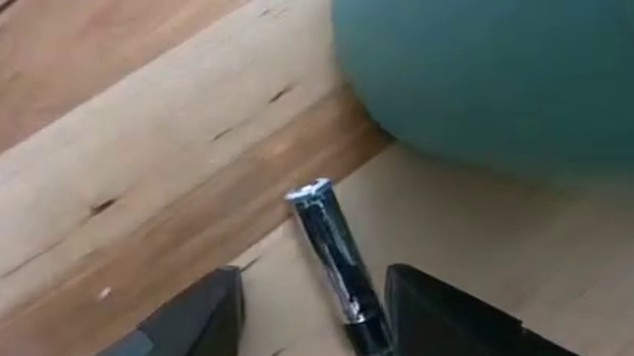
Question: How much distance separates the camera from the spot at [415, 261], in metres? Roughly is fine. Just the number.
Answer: 0.11

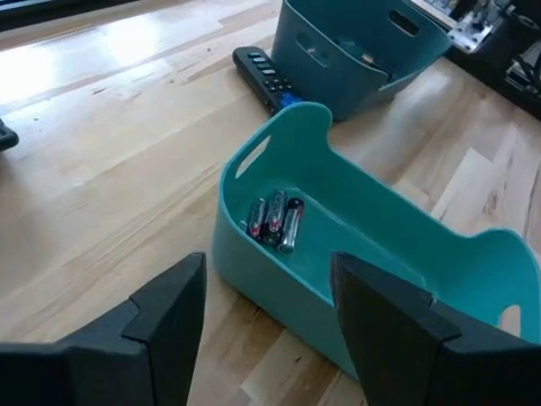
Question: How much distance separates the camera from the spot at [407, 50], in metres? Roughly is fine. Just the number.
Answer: 0.50

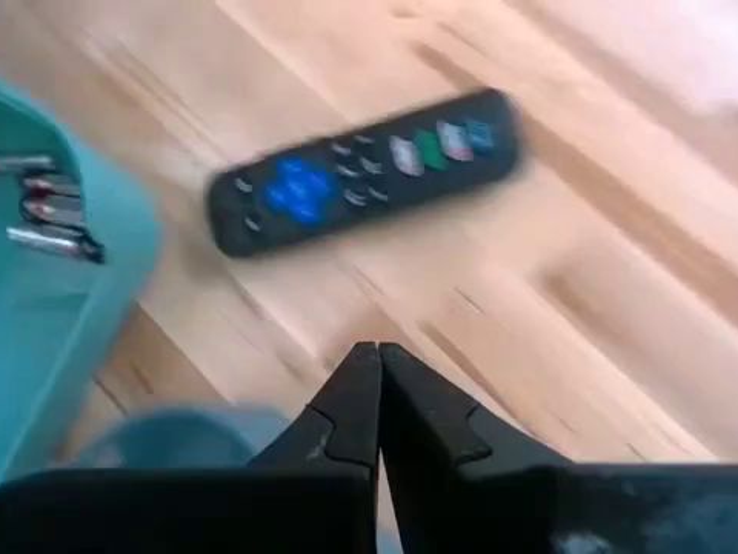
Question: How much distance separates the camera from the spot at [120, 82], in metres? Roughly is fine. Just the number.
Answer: 0.24

